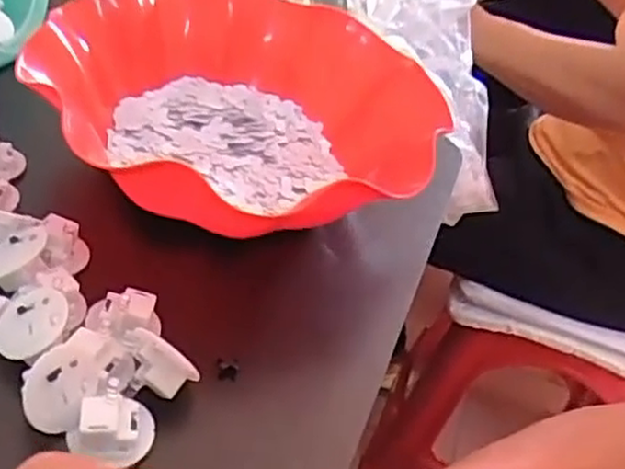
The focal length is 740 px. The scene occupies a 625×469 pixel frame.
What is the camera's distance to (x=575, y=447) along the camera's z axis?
291 mm

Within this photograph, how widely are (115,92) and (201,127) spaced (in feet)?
0.19

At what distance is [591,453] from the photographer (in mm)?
291

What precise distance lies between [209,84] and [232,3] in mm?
61

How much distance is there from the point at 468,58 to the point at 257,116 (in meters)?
0.30

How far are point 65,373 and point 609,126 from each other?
2.185ft

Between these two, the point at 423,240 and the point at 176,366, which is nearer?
the point at 176,366

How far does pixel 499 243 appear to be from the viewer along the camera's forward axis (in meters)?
0.79

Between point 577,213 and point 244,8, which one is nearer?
point 244,8

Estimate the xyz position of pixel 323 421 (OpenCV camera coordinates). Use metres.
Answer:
(0.005, 0.089, 0.358)

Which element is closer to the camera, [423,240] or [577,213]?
[423,240]

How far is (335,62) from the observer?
1.584ft

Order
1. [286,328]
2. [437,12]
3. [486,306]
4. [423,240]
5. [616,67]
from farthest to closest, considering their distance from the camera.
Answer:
1. [486,306]
2. [616,67]
3. [437,12]
4. [423,240]
5. [286,328]

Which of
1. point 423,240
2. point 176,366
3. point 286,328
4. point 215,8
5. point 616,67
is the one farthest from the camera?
point 616,67

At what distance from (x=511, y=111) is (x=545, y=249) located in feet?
1.44

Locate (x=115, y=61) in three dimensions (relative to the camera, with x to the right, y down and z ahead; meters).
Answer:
(-0.122, -0.107, 0.443)

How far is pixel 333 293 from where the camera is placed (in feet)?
1.30

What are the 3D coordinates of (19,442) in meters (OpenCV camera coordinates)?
(-0.111, 0.079, 0.272)

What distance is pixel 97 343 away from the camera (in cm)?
29.8

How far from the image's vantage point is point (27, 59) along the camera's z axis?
35.7cm

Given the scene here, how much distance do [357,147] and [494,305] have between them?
49.2 centimetres

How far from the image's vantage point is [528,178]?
0.83 m

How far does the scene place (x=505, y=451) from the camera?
28.4 cm
